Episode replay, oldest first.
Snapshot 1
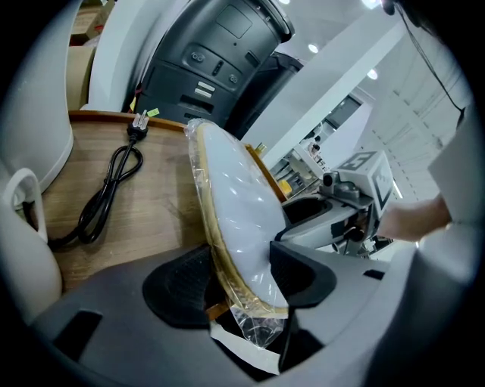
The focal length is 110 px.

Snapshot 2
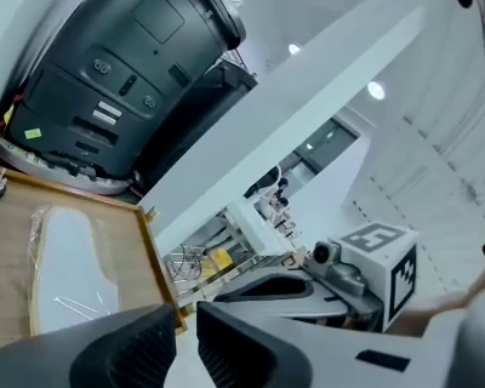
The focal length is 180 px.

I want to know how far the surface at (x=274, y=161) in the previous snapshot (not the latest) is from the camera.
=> 77.1 cm
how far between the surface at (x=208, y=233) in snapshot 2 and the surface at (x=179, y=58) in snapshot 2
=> 131.5 cm
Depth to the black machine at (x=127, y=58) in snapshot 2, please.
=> 46.8 cm
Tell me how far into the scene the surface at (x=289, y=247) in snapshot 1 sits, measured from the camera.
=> 7.6 cm
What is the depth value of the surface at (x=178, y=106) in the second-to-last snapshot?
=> 47.1 cm
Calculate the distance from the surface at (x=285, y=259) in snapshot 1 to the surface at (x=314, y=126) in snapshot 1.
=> 82.7 cm
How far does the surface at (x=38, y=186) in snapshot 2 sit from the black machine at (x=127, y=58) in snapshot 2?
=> 53.9 cm
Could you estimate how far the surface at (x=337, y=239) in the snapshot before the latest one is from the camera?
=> 10.0 cm
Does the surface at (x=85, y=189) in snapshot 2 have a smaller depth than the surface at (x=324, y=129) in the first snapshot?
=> yes
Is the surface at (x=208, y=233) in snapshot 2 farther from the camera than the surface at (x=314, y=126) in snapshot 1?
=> yes
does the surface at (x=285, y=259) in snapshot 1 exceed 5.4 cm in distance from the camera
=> yes
